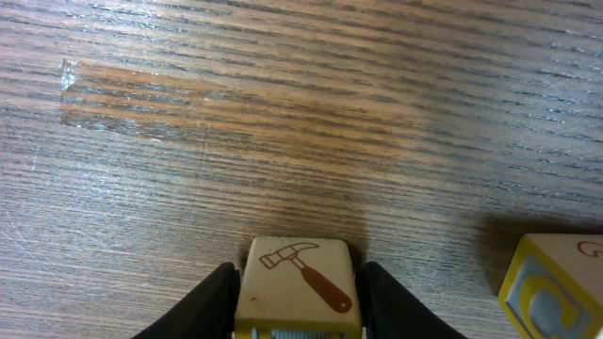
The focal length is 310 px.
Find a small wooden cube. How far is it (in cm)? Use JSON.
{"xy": [298, 298], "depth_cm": 7.5}
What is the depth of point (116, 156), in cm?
8.6
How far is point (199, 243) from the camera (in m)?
0.098
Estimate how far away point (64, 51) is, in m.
0.074
